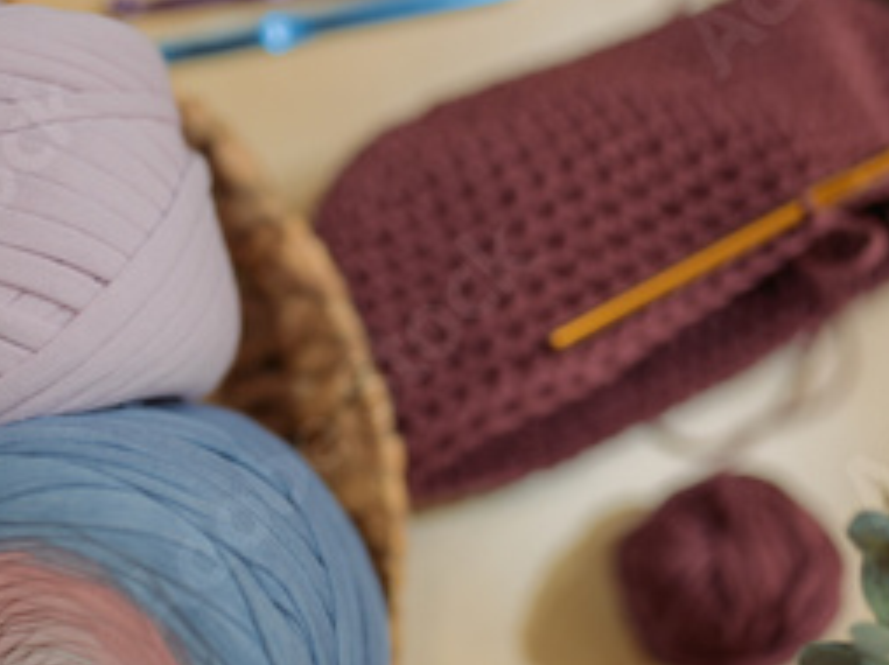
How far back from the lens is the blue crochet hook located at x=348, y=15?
Around 70.6 cm
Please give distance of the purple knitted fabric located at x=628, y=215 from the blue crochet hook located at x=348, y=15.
Around 13.3 cm
